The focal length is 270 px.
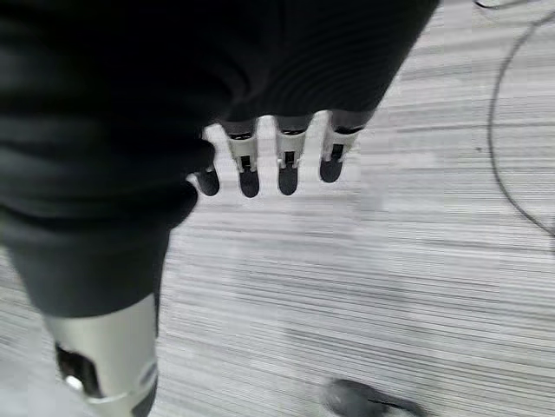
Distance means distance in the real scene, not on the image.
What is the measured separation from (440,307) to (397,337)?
0.334ft

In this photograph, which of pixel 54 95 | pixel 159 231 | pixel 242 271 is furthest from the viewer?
pixel 242 271

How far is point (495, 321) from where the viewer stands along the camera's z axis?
1.640ft

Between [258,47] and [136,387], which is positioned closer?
[258,47]

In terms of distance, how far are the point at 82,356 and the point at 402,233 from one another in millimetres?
609

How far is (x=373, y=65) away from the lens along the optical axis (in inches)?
2.87

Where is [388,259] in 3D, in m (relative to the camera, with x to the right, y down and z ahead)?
(0.263, 0.077, 0.574)

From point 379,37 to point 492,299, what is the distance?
62.7cm

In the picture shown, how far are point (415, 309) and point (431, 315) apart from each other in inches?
1.12

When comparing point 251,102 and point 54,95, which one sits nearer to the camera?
point 54,95

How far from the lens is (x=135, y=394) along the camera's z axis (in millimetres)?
79

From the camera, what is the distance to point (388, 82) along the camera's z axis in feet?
0.286

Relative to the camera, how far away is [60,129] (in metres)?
0.042

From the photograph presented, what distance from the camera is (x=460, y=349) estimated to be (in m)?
0.512

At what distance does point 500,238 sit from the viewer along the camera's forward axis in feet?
1.698

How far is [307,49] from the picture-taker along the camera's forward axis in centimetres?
6.2

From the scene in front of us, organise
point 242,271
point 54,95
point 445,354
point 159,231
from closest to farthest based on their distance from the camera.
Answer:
point 54,95, point 159,231, point 445,354, point 242,271

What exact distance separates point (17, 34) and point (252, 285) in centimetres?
65.1

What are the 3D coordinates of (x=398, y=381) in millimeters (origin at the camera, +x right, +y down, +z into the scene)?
(266, 313, 537)

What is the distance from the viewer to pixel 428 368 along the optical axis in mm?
523

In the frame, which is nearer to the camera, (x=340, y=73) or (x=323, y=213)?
(x=340, y=73)

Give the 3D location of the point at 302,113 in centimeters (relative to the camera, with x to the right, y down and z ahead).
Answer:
(1.3, -3.6, 9.0)
